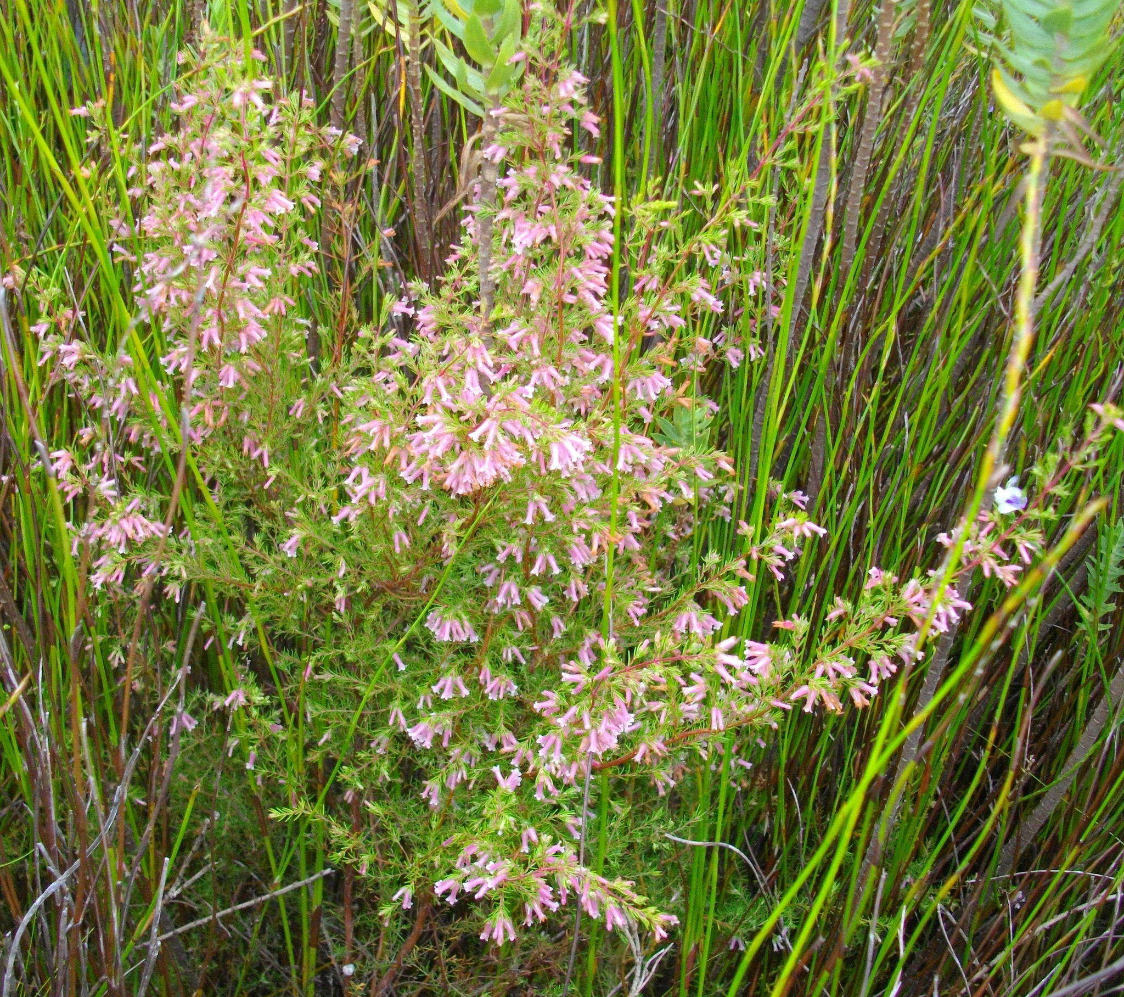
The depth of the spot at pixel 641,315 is 666 millimetres.
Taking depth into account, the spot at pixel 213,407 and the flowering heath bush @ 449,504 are 135 millimetres apart.
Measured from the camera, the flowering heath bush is 666 millimetres away.
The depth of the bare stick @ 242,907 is 764 millimetres.
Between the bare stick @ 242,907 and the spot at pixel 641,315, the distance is 351 millimetres.
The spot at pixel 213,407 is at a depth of 724 millimetres.
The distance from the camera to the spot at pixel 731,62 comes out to 896 millimetres.
